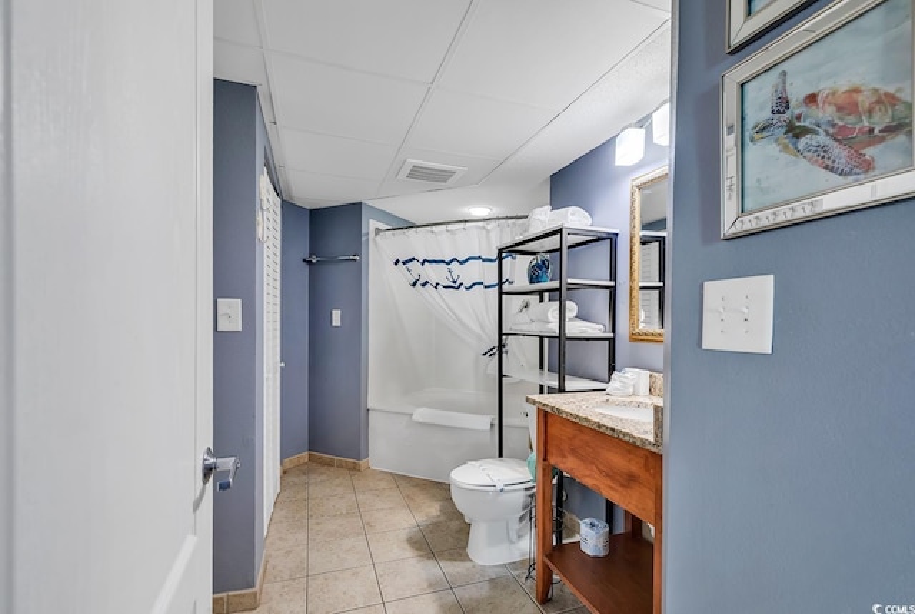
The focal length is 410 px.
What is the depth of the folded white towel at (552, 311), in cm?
222.7
